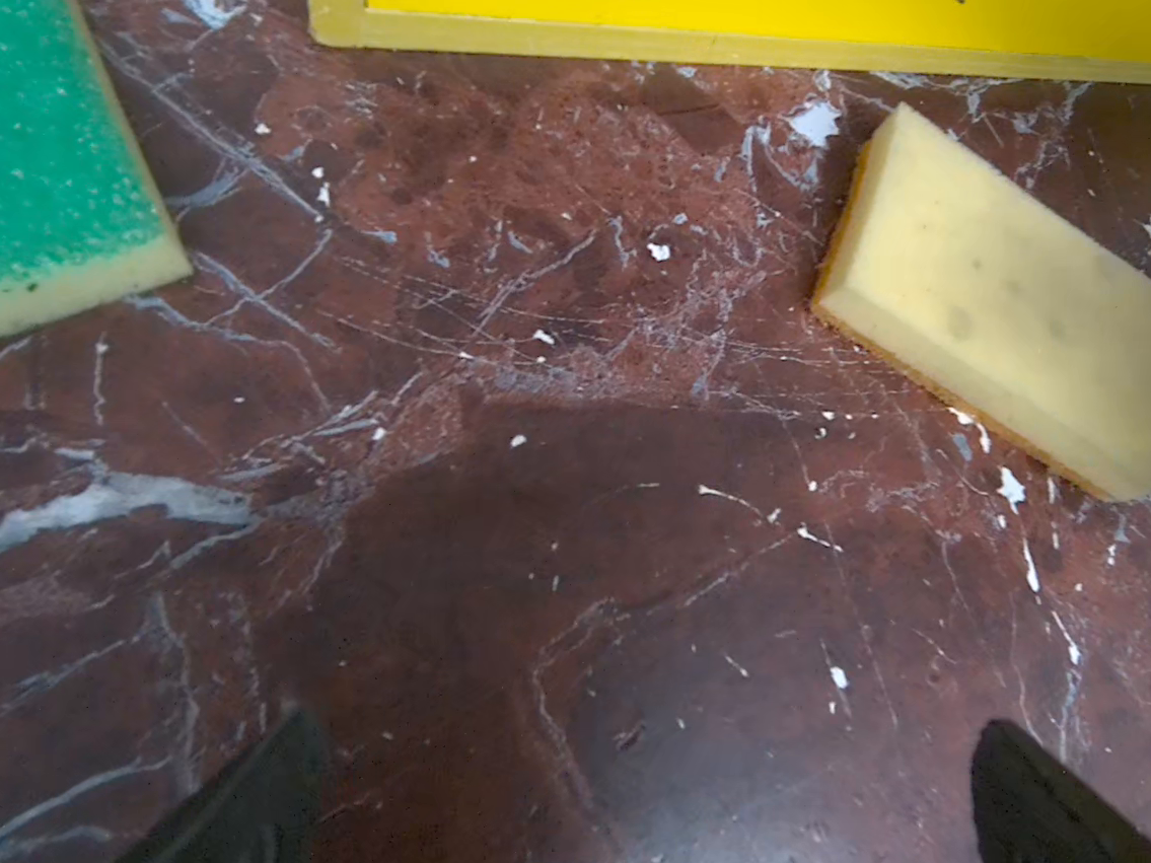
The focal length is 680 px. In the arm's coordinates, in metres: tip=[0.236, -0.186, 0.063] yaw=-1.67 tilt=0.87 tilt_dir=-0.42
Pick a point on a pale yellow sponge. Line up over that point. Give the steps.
Pale yellow sponge: pixel (965, 282)
Where the gripper would land: (538, 724)
Gap right in the image ≈ 0.116 m
Gap up in the image ≈ 0.106 m
Image right, in the arm's axes = (cos(yaw), sin(yaw)) = (cos(-1.67), sin(-1.67)) = (-0.099, -0.995)
Image up, in the arm's axes = (-sin(yaw), cos(yaw)) = (0.995, -0.099)
Move = gap right × image right + gap up × image up = 0.116 × (-0.099, -0.995) + 0.106 × (0.995, -0.099) = (0.094, -0.126) m
Goal = tip + move = (0.236, -0.186) + (0.094, -0.126) = (0.330, -0.312) m
Distance to move = √(0.094² + (-0.126)²) = 0.157 m
Lined up before the move (within 0.02 m)? 0.157 ≥ 0.02, so no
